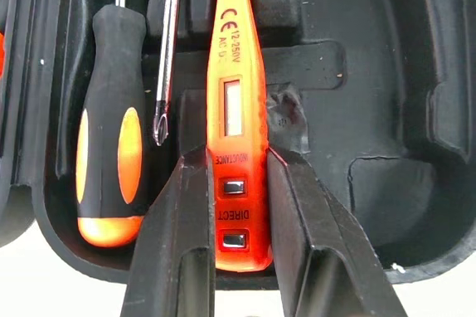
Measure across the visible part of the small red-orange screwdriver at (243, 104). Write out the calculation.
True span ≈ 1.7 cm
Edges: (207, 106), (265, 104)
Span in the image = √((265 - 207)² + (106 - 104)²) = 58 px
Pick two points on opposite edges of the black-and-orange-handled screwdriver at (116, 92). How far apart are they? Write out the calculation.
True span ≈ 1.9 cm
Edges: (86, 92), (143, 92)
Span in the image = 143 - 86 = 57 px
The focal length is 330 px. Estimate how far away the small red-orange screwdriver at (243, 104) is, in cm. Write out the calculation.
Depth = focal length × true span / span in the image = 330 × 1.7 / 58 = 9.7 cm
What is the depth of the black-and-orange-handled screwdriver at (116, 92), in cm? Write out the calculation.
Depth = focal length × true span / span in the image = 330 × 1.9 / 57 = 11.0 cm
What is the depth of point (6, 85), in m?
0.110
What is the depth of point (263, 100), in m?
0.098
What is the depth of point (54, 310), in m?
0.122
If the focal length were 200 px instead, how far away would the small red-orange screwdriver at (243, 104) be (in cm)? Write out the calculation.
Depth = focal length × true span / span in the image = 200 × 1.7 / 58 = 5.9 cm
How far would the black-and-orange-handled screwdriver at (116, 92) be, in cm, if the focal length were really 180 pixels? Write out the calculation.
Depth = focal length × true span / span in the image = 180 × 1.9 / 57 = 6.0 cm
